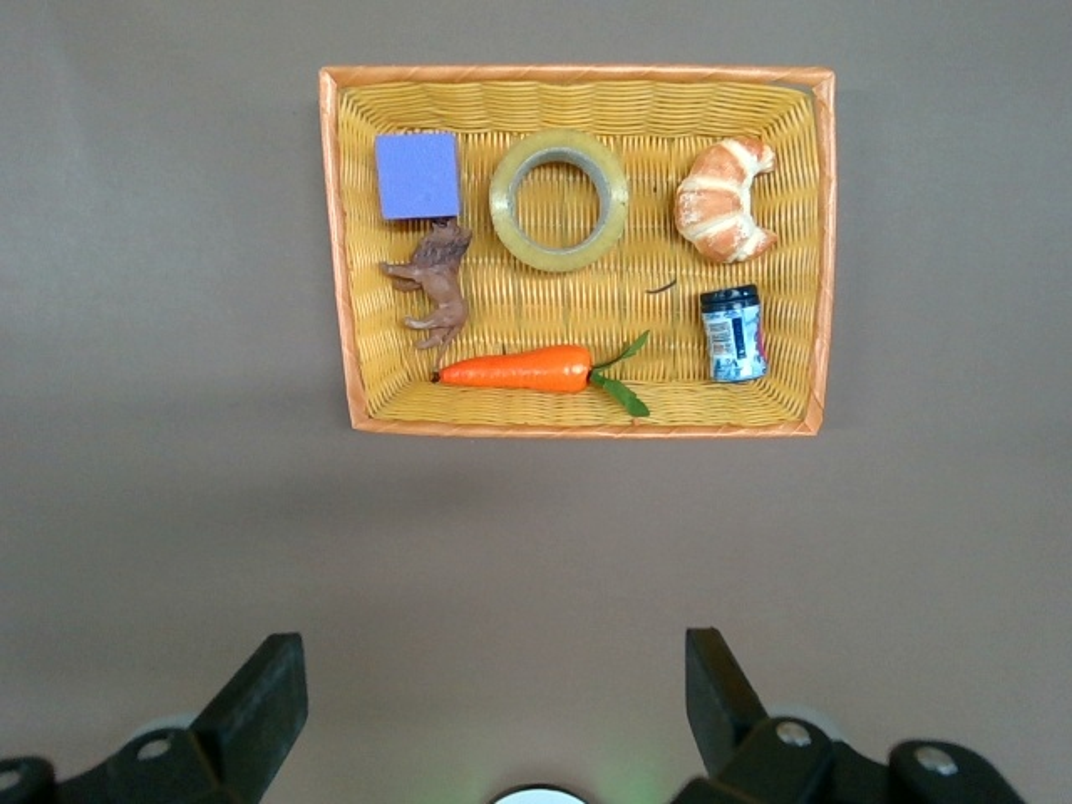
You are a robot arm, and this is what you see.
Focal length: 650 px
1. Tell me the actual length of the small dark jar at (732, 332). (in centimetres) Leave out the unit.
7.8
2. What does the small dark jar at (732, 332) measure across, in centimetres? Leave out the unit.
4.7
3. Can you estimate how far the brown toy animal at (436, 280) is from the orange carrot at (520, 369), in centimetres? Leave out the unit.
10.2
